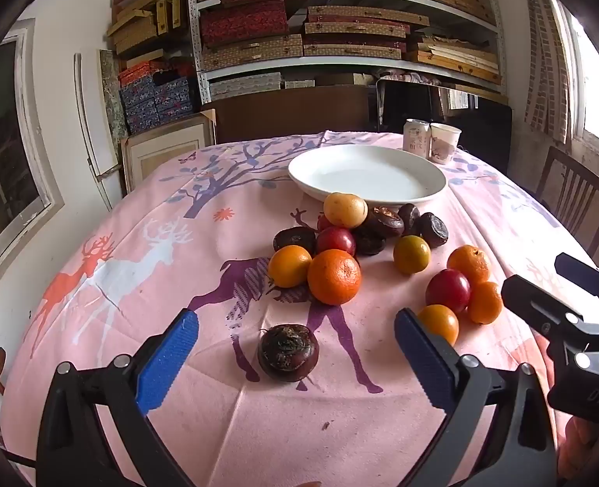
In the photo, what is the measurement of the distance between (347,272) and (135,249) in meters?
0.28

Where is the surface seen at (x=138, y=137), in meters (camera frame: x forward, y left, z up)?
(1.095, 0.965, 0.639)

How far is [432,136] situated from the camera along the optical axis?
438 millimetres

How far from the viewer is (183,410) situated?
12.5 cm

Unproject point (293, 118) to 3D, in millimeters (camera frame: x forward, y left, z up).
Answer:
(1140, 28, 655)

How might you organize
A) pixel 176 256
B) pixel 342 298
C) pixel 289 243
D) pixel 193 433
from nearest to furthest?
pixel 193 433
pixel 342 298
pixel 289 243
pixel 176 256

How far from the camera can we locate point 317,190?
11.47 inches

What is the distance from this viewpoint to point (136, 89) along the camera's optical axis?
1.02 metres

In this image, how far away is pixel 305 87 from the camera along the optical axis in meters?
1.05

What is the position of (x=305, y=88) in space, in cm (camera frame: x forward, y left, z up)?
(105.6, -3.2, 80.1)

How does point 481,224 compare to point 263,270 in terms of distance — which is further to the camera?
point 481,224

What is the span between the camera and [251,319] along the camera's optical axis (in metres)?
0.19

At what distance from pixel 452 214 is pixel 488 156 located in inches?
52.19

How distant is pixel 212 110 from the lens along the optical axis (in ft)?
3.52

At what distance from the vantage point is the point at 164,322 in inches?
7.53

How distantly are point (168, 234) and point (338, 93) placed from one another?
3.752ft

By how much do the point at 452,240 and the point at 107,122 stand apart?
5.639ft

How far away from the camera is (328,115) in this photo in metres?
1.13

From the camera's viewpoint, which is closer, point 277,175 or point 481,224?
point 481,224

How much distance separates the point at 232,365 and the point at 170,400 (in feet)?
0.19

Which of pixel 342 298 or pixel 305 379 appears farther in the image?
pixel 342 298

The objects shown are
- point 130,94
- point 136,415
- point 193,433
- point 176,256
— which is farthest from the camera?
point 130,94

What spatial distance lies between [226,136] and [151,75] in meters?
0.72
